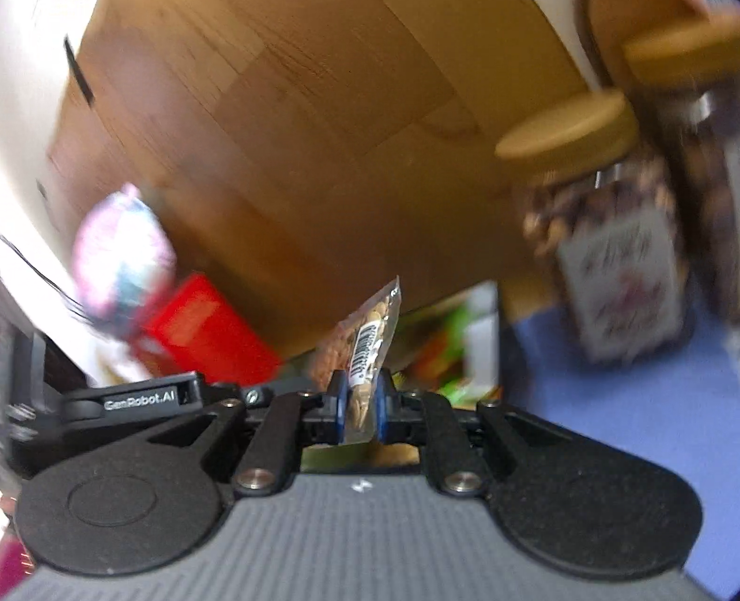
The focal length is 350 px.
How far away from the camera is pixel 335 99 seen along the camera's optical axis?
0.784 ft

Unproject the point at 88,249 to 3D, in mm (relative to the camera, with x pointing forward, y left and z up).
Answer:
(288, 306, 55)

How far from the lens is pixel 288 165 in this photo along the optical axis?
292 millimetres

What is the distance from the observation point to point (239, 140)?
28.5 cm

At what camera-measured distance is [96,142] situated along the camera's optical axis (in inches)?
12.78

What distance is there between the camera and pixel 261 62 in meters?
0.226

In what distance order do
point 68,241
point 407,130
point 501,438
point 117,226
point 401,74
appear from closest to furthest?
1. point 501,438
2. point 401,74
3. point 407,130
4. point 117,226
5. point 68,241

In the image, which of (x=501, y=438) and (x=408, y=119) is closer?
(x=501, y=438)

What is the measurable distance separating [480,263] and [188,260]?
0.344m

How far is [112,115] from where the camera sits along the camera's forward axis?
292 millimetres

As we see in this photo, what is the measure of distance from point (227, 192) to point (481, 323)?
0.923 feet

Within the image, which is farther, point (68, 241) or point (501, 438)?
point (68, 241)

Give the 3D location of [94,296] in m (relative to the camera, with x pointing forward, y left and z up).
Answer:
(0.277, 0.281, 0.004)

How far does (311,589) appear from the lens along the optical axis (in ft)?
0.106

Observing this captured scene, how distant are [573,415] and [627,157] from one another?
15.3cm

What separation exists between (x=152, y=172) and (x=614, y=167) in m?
0.442

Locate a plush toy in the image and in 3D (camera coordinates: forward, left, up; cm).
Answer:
(123, 256), at (28.8, 24.8, 4.4)

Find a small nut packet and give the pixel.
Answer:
(374, 328)

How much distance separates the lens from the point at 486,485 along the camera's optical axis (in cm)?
5.5
